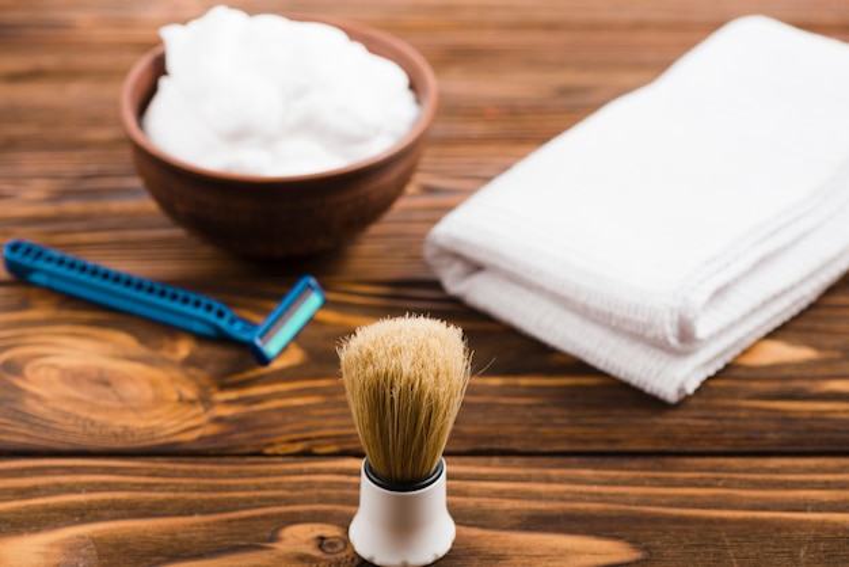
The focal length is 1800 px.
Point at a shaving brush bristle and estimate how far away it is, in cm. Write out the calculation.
Position in the image: (404, 392)
Opposite edges: (400, 484), (408, 315)
Span in the image = sqrt((408 - 400)^2 + (484 - 315)^2) = 169 px
Physical span: about 5.0 cm
Depth = focal length * physical span / span in the image = 1800 * 5.0 / 169 = 53.3 cm
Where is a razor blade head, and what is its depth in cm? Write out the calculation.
Position in the image: (286, 320)
Opposite edges: (257, 361), (318, 282)
Span in the image = sqrt((318 - 257)^2 + (361 - 282)^2) = 100 px
Physical span: about 3.6 cm
Depth = focal length * physical span / span in the image = 1800 * 3.6 / 100 = 64.8 cm
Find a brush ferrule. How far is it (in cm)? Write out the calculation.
Position in the image: (403, 486)
Opposite edges: (362, 471), (438, 479)
Span in the image = sqrt((438 - 362)^2 + (479 - 471)^2) = 76 px
Physical span: about 2.3 cm
Depth = focal length * physical span / span in the image = 1800 * 2.3 / 76 = 54.5 cm
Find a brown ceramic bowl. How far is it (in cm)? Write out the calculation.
Position in the image: (281, 197)
Opposite edges: (148, 189), (419, 153)
Span in the image = sqrt((419 - 148)^2 + (189 - 153)^2) = 273 px
Physical span: about 9.9 cm
Depth = focal length * physical span / span in the image = 1800 * 9.9 / 273 = 65.3 cm
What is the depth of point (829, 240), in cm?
66.9
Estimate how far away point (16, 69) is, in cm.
82.2
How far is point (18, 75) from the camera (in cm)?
81.7
